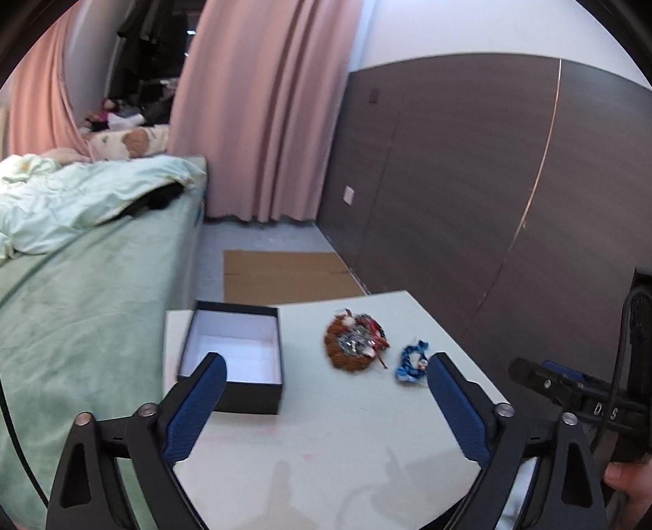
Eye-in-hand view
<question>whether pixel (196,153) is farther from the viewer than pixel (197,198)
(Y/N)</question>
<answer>Y</answer>
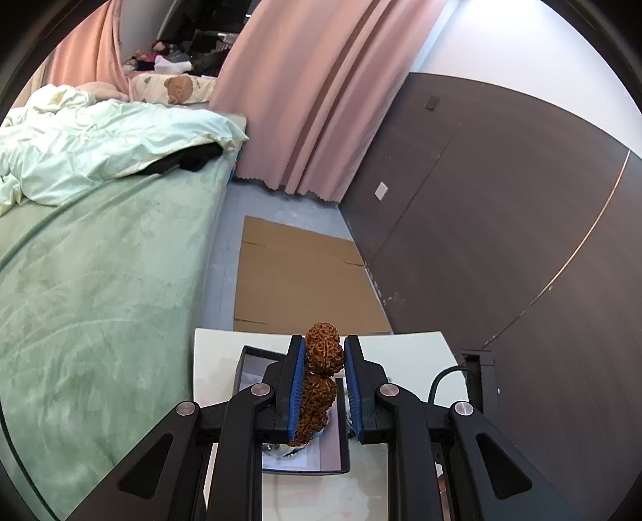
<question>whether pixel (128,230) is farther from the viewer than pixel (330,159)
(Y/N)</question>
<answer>N</answer>
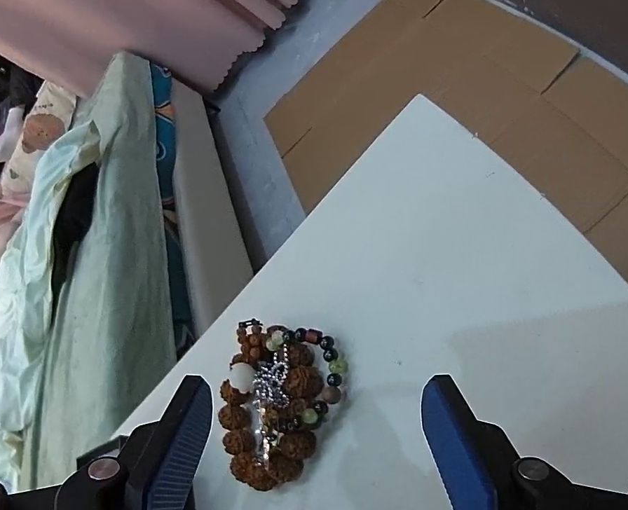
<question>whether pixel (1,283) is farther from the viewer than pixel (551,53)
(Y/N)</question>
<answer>Y</answer>
